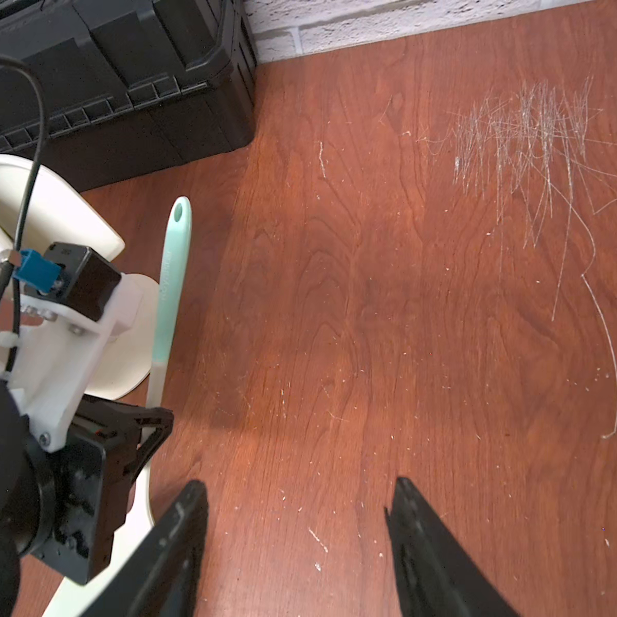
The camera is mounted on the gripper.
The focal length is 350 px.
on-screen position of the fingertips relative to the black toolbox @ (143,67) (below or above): below
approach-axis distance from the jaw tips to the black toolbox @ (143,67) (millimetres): 342
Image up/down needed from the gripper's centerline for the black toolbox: up
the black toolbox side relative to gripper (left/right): left
